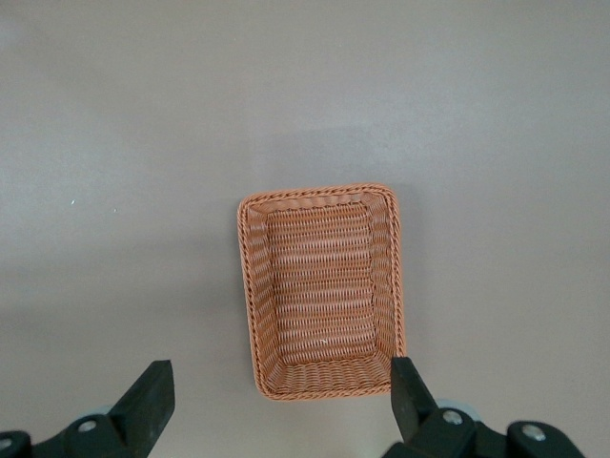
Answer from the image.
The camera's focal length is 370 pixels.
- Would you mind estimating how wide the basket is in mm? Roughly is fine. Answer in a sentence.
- Side to side, the width of the basket is about 242 mm.
